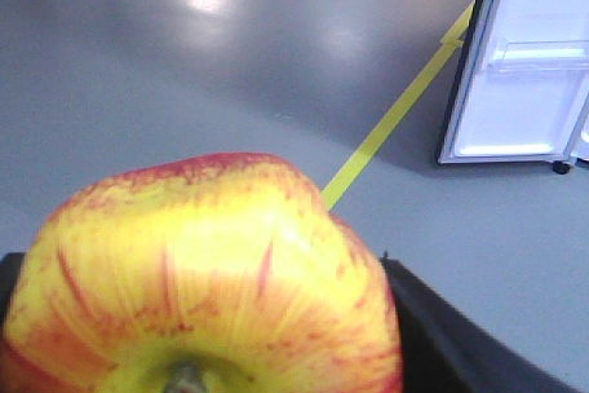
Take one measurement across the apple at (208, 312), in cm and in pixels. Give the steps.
Physical size ~ 5.7 cm
Opposite edges: (8, 312), (394, 312)
Size in pixels = 394 - 8 = 386 px
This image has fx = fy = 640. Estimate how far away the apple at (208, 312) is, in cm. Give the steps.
Depth = focal length * physical size / size in pixels = 640 * 5.7 / 386 = 9.5 cm
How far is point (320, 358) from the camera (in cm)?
8.8
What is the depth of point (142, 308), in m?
0.087
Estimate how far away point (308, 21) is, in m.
2.720
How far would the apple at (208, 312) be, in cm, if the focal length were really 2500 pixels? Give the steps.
Depth = focal length * physical size / size in pixels = 2500 * 5.7 / 386 = 36.9 cm
